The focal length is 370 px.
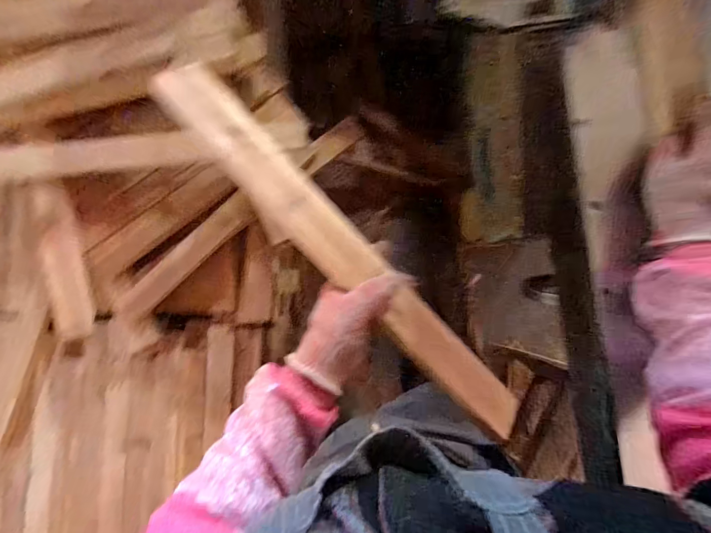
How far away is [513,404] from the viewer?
39.6cm

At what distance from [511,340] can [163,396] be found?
3.182 ft

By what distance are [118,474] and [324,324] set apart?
68.5 cm

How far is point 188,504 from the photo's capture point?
0.298m

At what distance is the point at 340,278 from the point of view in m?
0.367

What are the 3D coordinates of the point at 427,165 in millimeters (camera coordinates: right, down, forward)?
(232, -327, 1198)

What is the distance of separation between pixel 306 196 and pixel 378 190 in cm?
91.3

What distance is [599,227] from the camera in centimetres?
43.1

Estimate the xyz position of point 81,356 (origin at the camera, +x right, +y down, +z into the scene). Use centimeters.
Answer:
(-56.5, 18.5, 76.3)

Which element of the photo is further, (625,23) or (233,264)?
(233,264)

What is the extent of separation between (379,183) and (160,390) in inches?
34.67

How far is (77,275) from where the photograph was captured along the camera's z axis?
64.9cm

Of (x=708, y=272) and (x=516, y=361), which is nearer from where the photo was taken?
(x=708, y=272)

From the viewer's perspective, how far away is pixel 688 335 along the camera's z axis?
0.324 metres

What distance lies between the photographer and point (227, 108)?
0.371 metres

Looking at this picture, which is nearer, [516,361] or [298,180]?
[298,180]

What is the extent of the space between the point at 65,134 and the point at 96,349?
1.392 ft

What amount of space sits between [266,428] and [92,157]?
0.694m

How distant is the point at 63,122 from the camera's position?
684 mm

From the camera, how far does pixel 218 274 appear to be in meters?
0.751

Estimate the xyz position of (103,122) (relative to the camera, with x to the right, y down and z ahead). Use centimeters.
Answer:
(-48.6, -27.7, 71.3)

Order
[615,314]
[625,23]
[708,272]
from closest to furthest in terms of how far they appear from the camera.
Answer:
[708,272]
[615,314]
[625,23]

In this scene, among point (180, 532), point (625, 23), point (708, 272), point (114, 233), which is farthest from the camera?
point (114, 233)
